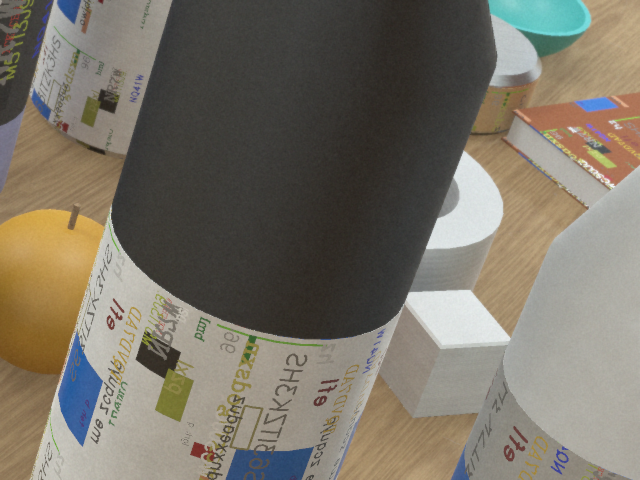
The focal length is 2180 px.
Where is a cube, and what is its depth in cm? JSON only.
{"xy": [443, 353], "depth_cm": 83.7}
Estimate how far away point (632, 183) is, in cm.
58.5
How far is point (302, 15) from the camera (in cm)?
54.5
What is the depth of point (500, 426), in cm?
61.0
